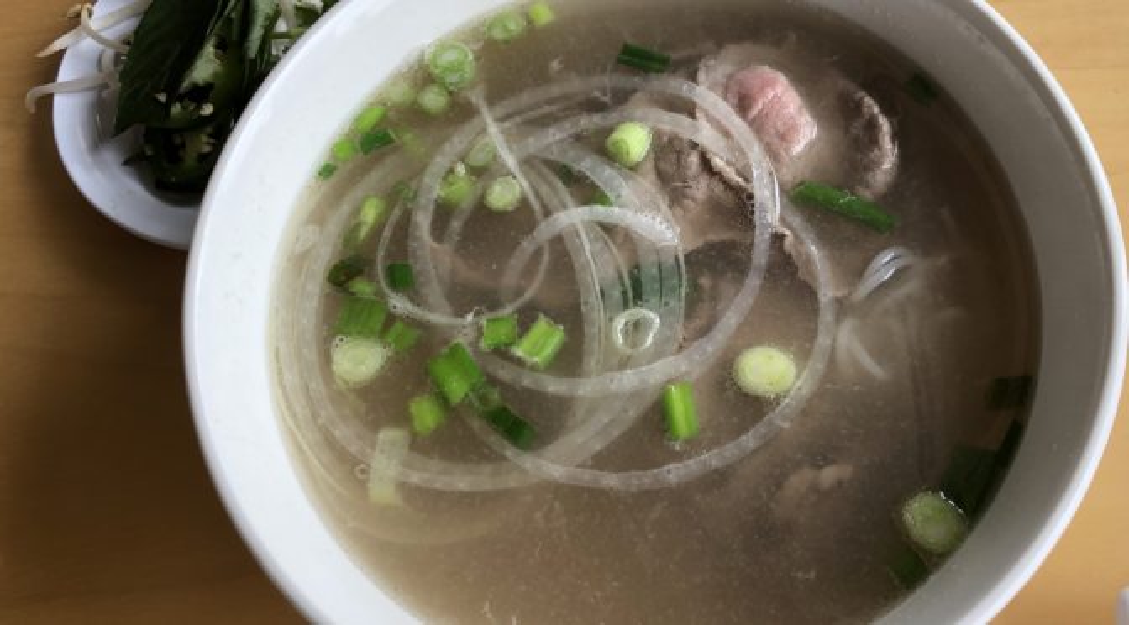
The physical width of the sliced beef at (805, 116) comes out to 3 centimeters.
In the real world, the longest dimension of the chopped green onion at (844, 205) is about 2 centimeters.
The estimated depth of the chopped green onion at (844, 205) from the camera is 32 centimeters.
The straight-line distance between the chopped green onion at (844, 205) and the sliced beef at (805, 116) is 2 centimeters.
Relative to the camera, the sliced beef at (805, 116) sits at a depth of 33 centimeters.
